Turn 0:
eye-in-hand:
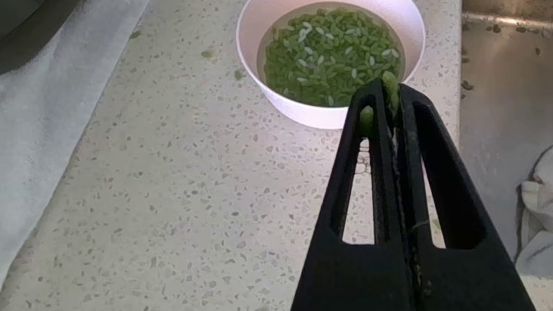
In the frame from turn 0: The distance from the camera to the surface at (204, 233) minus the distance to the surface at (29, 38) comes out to 5 cm.
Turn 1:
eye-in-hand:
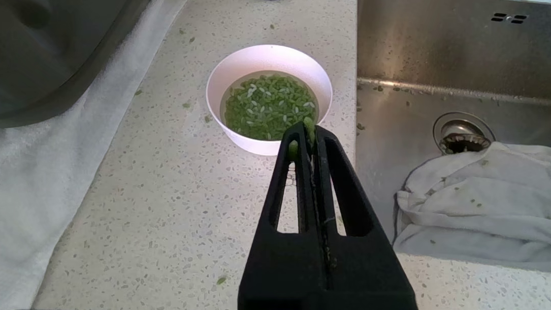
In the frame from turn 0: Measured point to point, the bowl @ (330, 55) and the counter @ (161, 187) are 14 cm apart.
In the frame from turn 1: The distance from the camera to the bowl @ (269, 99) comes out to 32 cm.
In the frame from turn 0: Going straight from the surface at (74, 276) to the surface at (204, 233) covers 8 cm.
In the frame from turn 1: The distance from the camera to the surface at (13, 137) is 34 cm.
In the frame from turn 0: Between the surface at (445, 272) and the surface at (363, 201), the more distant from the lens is the surface at (363, 201).
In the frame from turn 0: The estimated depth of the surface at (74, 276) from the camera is 32 cm.
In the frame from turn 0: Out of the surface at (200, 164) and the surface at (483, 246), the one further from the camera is the surface at (200, 164).
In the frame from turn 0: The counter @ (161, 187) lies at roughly 34 cm from the camera.
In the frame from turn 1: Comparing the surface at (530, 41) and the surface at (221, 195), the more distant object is the surface at (530, 41).
